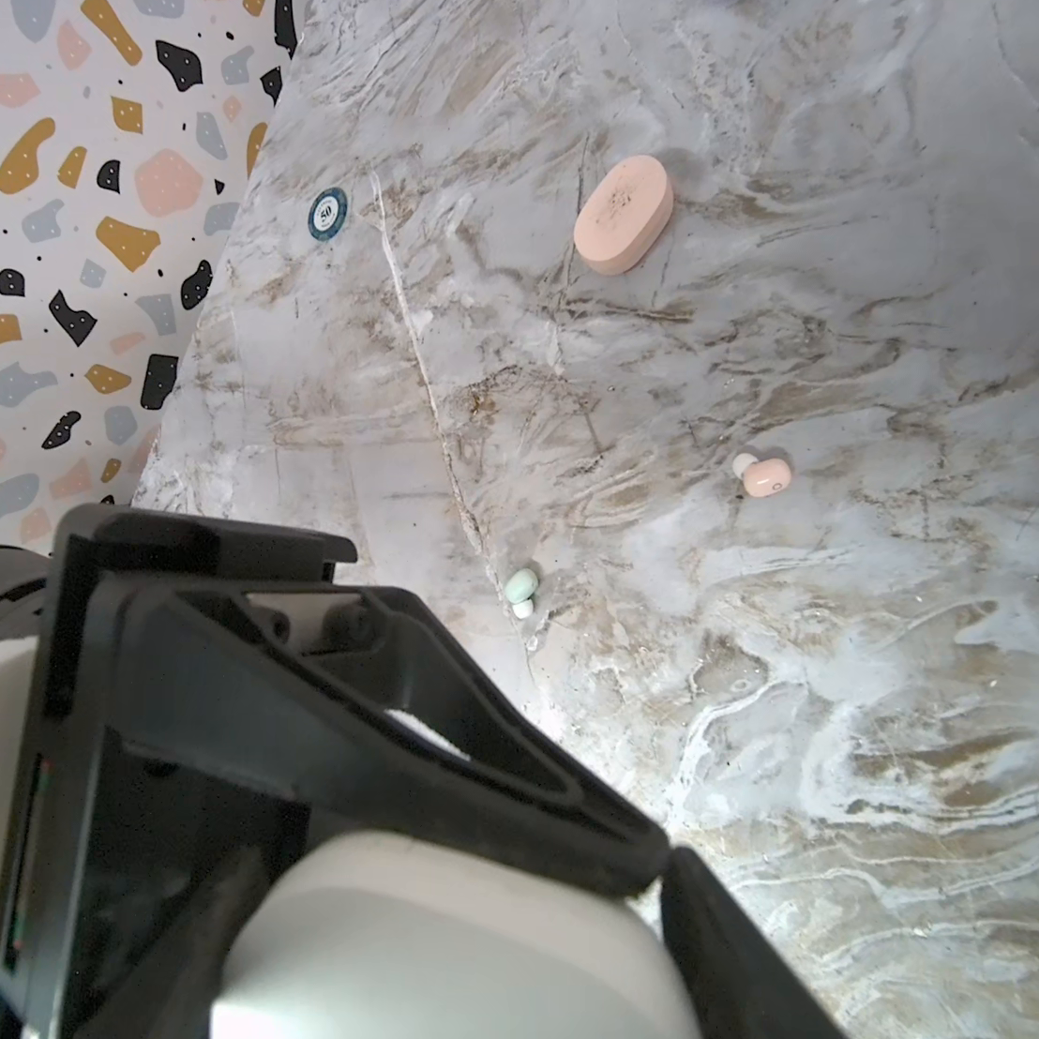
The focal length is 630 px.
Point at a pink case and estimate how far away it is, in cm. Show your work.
Location: (623, 215)
Edge pixels: (594, 190), (657, 240)
Span in pixels = √((657 - 594)² + (240 - 190)²) = 80 px
Real span ≈ 4.5 cm
Distance = focal length · real span / span in pixels = 630 · 4.5 / 80 = 35.4 cm
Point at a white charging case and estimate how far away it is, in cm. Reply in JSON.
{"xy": [454, 970], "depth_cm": 7.1}
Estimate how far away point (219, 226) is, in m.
0.645
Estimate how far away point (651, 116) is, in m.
0.375
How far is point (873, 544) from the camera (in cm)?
29.2
